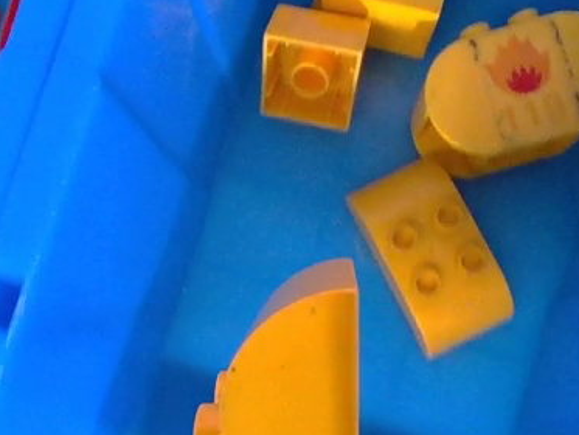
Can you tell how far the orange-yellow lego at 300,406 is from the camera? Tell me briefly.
It's roughly 7.8 cm from the lens.
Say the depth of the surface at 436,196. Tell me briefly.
It's 20.2 cm away.
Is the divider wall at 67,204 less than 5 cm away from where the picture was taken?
No
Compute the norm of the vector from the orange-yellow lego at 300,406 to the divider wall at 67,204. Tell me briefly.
Looks like 6.7 cm.
